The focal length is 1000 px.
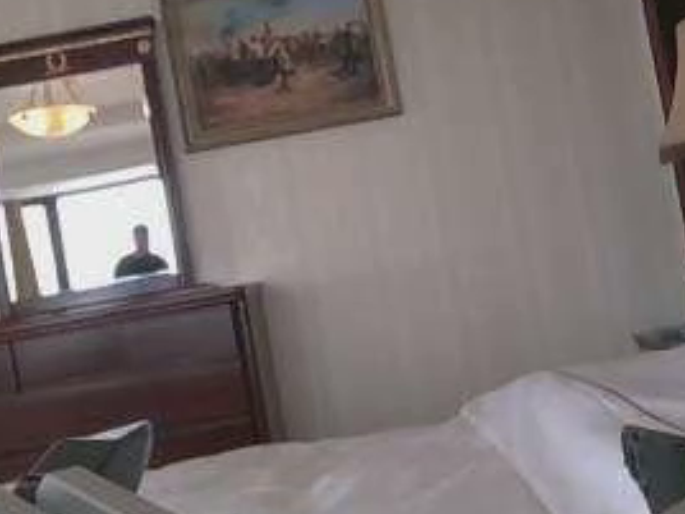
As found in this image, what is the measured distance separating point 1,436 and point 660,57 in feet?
8.12

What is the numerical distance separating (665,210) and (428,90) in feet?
3.05

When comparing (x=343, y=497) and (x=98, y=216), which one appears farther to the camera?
(x=98, y=216)

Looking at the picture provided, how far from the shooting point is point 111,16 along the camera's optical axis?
3529mm

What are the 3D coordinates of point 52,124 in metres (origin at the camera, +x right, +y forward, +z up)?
(-1.014, 3.490, 0.468)

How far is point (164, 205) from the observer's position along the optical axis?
3490 mm

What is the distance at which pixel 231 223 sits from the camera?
11.550ft

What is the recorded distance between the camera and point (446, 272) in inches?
138.15

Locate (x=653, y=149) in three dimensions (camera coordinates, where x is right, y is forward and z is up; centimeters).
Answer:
(108.9, 349.9, 37.9)

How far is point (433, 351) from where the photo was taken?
11.506ft

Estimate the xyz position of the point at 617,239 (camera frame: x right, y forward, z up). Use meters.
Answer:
(0.959, 3.499, 0.065)

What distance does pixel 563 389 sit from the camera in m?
1.30

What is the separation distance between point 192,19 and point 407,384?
4.892 feet

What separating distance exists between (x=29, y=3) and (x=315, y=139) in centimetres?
113.3

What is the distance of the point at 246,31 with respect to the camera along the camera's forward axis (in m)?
3.52

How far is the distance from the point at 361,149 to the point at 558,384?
7.419ft

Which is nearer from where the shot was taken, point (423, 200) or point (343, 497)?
point (343, 497)

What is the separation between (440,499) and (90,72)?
9.083 feet

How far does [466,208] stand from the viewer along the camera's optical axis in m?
3.51

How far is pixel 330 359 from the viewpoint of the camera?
3.51 m
